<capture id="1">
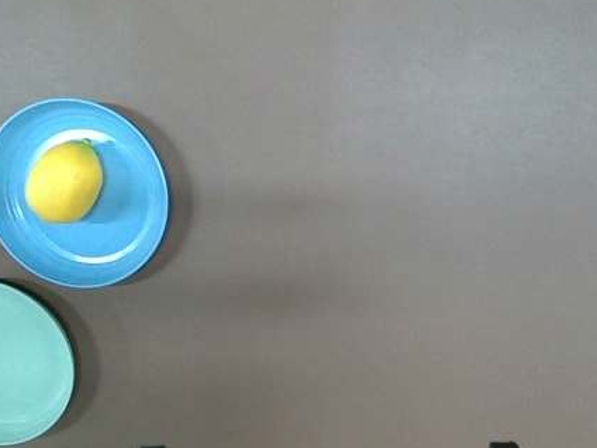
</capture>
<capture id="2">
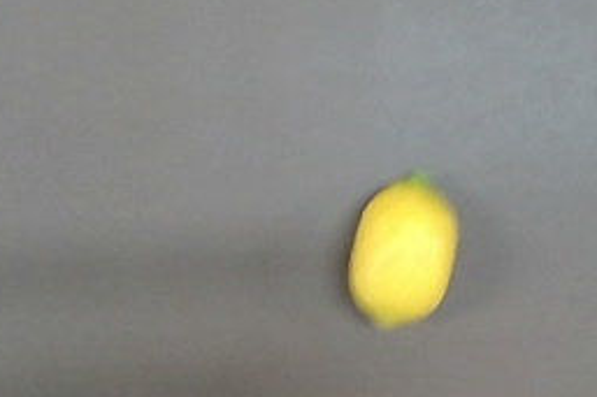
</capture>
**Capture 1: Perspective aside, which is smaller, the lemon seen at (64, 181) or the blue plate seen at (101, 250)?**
The lemon.

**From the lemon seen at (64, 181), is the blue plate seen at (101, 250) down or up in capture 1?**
Down.

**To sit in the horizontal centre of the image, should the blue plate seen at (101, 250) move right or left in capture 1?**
Right.

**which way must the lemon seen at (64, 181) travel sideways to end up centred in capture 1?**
Right.

